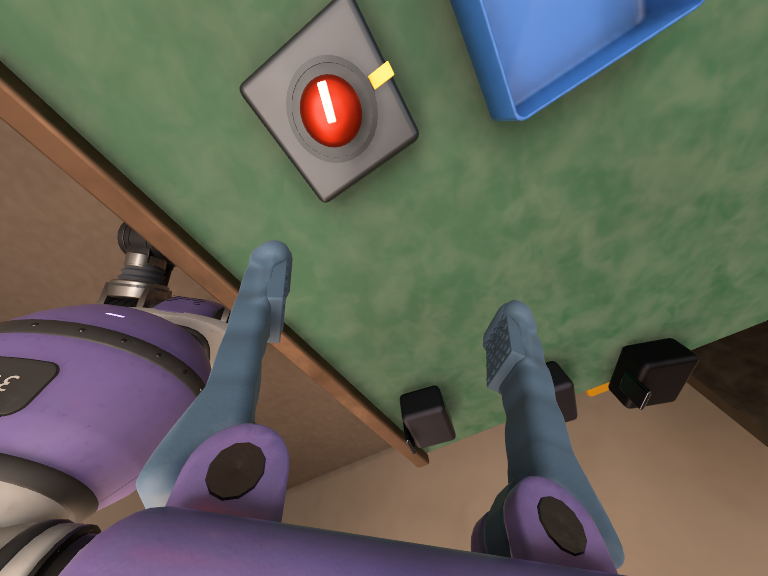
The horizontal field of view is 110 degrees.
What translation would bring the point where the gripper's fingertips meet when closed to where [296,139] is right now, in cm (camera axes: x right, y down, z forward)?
(-9.3, -15.3, 13.6)

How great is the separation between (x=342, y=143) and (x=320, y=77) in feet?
0.17

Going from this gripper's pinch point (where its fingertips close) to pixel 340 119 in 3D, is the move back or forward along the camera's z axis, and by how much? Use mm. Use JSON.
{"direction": "forward", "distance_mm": 104}

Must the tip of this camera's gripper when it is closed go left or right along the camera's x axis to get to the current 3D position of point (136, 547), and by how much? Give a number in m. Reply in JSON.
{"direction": "left", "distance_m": 0.033}

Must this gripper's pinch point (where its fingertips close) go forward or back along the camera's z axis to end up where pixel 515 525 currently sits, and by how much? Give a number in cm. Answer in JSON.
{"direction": "back", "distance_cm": 8.2}

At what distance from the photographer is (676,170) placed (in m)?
0.34

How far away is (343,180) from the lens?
0.966 feet

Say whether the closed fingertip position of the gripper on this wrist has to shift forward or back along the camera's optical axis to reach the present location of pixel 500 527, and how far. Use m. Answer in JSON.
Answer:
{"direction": "back", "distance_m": 0.077}

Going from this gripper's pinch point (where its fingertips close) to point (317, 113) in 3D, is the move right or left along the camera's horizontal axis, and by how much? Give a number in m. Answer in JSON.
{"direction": "left", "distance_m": 0.064}

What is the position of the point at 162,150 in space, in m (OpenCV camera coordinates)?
(-0.242, -0.150, 0.296)

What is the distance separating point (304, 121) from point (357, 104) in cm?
5.0

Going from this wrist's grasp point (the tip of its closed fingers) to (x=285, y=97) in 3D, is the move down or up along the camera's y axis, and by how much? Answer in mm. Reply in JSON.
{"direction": "up", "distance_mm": 182}

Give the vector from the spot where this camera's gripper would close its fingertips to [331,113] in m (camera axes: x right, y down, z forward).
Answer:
(-0.051, -0.155, 0.098)

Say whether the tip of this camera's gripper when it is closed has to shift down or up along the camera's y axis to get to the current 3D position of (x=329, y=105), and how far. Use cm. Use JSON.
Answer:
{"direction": "up", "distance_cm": 15.9}

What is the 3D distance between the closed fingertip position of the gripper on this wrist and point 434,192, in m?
0.24

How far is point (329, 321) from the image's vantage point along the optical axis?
42.9 centimetres

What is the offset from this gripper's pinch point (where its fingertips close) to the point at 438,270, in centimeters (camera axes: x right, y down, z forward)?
(7.4, -2.9, 25.8)

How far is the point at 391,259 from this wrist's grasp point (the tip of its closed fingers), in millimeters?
248

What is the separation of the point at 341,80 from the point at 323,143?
52 millimetres

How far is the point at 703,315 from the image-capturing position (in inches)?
18.58
